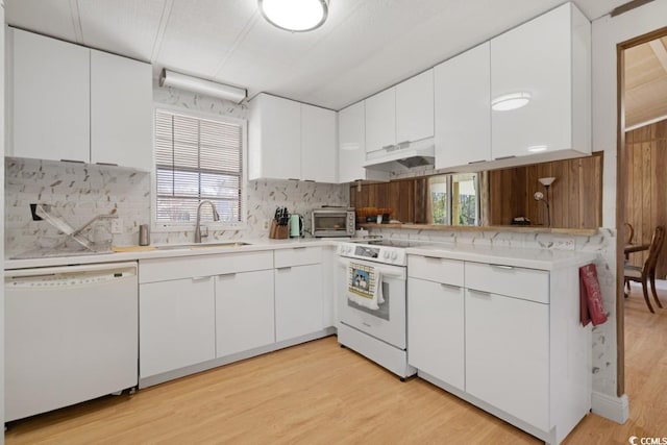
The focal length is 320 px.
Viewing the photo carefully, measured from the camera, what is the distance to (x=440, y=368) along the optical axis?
208 centimetres

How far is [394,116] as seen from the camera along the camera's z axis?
2.89m

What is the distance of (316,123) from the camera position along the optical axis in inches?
135

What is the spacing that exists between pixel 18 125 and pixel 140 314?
4.66 feet

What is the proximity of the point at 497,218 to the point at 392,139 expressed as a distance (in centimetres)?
114

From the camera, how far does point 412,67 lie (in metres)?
2.60

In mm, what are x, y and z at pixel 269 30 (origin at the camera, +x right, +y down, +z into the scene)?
(-422, -1262, 2078)

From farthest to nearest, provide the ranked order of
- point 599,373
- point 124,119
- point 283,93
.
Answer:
point 283,93 > point 124,119 > point 599,373

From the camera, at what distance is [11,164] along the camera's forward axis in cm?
223

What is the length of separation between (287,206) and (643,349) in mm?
3519

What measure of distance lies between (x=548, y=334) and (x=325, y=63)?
2.35m

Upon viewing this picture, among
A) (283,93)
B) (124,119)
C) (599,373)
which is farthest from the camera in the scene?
(283,93)

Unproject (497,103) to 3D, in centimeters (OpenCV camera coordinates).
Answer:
(109, -79, 209)

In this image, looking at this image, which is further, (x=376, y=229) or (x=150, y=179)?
(x=376, y=229)

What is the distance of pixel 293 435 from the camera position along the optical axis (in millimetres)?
1735

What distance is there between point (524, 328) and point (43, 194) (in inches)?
130

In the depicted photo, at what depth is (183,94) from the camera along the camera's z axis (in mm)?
2939

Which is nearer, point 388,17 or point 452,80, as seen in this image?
point 388,17

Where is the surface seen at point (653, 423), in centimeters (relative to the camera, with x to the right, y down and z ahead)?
(181, 113, 178)

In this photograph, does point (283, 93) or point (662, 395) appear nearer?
point (662, 395)

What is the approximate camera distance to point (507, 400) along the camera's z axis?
1.74m

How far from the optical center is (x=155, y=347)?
219cm

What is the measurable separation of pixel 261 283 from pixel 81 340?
3.91 feet
